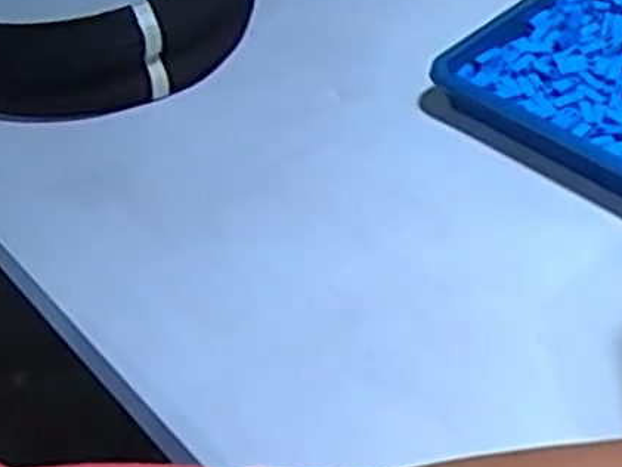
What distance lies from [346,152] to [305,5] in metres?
0.214

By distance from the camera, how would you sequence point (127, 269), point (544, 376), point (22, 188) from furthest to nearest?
point (22, 188)
point (127, 269)
point (544, 376)

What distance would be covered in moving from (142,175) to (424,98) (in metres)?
0.219

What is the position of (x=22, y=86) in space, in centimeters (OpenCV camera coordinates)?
(-21.5, -11.0, 74.3)

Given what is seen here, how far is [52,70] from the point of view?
72.7 centimetres

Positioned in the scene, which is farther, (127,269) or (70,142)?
(70,142)

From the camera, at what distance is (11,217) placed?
71.0 cm

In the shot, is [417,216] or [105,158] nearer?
[417,216]

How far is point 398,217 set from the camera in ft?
2.181

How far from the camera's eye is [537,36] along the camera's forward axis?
2.495 feet

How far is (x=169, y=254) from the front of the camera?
0.656 meters

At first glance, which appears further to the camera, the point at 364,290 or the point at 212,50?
the point at 212,50

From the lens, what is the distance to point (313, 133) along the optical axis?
2.366ft

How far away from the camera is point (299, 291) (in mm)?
621

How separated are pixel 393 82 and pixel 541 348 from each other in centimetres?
29.0

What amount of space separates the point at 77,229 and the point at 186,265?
97 mm

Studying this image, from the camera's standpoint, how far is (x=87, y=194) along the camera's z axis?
719 millimetres

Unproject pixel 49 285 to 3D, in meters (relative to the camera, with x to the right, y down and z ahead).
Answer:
(-0.170, 0.034, 0.653)

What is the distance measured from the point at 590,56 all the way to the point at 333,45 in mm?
220

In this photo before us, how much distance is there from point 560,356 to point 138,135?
13.95 inches

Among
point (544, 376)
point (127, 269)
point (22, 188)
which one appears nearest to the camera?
point (544, 376)

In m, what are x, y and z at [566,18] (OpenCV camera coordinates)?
(0.205, -0.173, 0.770)

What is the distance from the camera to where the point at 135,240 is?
0.675 m
